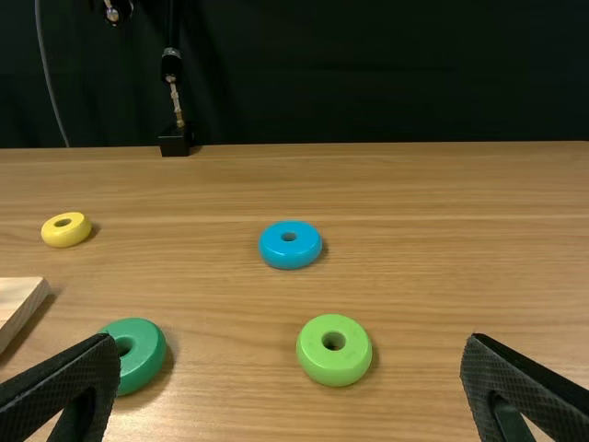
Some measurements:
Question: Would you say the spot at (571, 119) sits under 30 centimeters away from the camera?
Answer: no

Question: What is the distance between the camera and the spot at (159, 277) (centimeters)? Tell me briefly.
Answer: Close to 34.4 centimeters.

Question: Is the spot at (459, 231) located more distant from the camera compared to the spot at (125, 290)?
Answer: yes

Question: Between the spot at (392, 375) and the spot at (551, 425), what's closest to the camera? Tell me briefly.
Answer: Should be the spot at (551, 425).

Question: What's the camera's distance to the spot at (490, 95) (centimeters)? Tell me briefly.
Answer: Around 63.4 centimeters.

